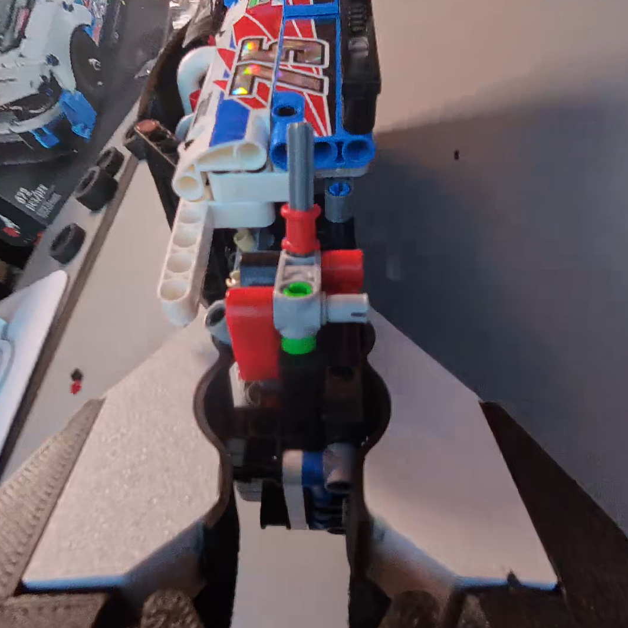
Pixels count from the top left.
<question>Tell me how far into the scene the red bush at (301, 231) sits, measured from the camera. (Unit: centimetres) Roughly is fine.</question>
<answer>9 centimetres.</answer>
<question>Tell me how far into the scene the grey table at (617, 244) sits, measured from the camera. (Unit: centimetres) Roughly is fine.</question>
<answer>18 centimetres.</answer>
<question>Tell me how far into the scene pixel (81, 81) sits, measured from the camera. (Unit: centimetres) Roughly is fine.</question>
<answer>56 centimetres.</answer>
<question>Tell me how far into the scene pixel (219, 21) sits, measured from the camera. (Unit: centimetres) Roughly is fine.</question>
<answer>16 centimetres.</answer>
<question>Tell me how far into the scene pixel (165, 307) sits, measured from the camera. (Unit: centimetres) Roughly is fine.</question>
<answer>10 centimetres.</answer>
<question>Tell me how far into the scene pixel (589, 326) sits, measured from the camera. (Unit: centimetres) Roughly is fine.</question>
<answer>17 centimetres.</answer>
